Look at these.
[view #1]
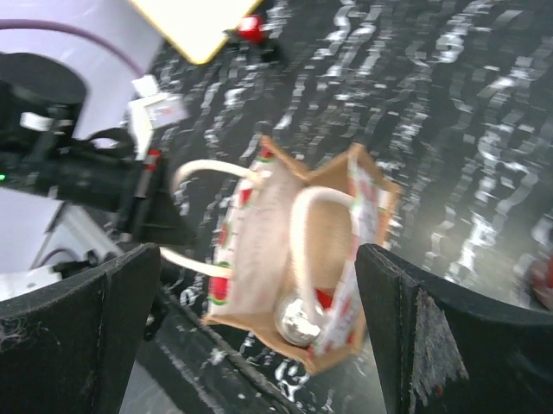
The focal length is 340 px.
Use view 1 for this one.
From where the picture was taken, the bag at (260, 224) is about 423 millimetres away.
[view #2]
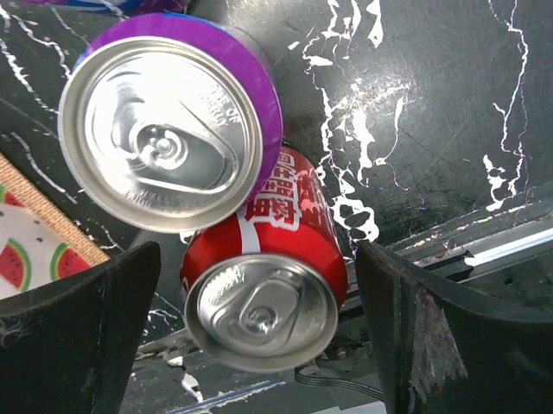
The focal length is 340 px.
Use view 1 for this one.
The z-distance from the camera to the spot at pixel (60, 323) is 78 millimetres.
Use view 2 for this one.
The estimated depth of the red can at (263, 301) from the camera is 109 millimetres.
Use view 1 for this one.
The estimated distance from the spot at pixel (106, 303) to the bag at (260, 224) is 325 millimetres.
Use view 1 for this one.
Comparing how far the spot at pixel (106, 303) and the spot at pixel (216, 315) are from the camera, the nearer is the spot at pixel (106, 303).
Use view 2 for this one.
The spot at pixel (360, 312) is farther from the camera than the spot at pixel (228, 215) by 165 millimetres.
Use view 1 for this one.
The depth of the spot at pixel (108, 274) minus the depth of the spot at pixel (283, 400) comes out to -361 millimetres.
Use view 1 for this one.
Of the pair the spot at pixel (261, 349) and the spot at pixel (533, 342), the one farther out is the spot at pixel (261, 349).
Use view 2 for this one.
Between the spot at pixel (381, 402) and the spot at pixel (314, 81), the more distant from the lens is the spot at pixel (381, 402).
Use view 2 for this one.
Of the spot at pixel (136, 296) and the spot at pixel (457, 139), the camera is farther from the spot at pixel (457, 139).
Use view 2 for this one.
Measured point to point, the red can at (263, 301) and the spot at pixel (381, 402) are 280 millimetres apart.
